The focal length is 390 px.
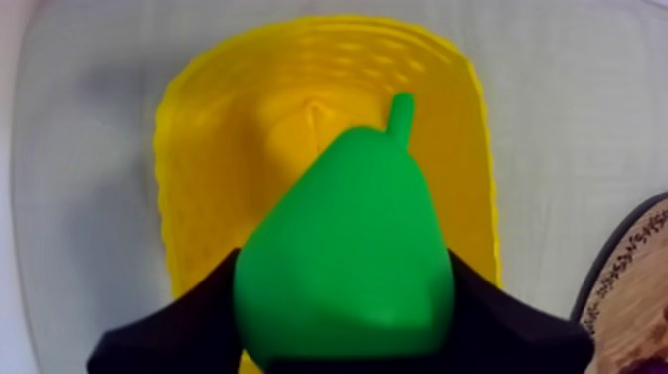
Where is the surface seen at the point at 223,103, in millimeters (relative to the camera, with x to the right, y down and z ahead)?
(-74, -58, 248)

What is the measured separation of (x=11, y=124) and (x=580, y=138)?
0.589m

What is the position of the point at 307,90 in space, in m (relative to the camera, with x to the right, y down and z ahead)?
(-0.020, -0.077, 0.292)

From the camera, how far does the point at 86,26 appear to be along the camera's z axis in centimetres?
29.8

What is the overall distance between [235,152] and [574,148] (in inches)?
12.33

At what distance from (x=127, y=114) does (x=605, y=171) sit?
1.532ft

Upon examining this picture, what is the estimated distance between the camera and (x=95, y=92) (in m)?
0.301

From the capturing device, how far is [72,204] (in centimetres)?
30.4

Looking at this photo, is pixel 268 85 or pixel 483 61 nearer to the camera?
pixel 268 85

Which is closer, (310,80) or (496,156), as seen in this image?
(310,80)

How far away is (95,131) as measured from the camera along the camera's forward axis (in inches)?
11.93

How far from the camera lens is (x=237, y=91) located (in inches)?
9.82

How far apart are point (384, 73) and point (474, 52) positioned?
0.391ft

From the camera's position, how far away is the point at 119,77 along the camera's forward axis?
0.301m

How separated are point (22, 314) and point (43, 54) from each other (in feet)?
0.928

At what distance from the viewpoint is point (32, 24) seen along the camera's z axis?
0.965 ft

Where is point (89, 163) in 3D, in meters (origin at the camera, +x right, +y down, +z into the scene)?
(-0.225, -0.024, 0.304)

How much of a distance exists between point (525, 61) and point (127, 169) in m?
0.382

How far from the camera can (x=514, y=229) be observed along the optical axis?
12.68 inches

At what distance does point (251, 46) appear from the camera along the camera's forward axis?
205mm

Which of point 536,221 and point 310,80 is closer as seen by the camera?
point 310,80
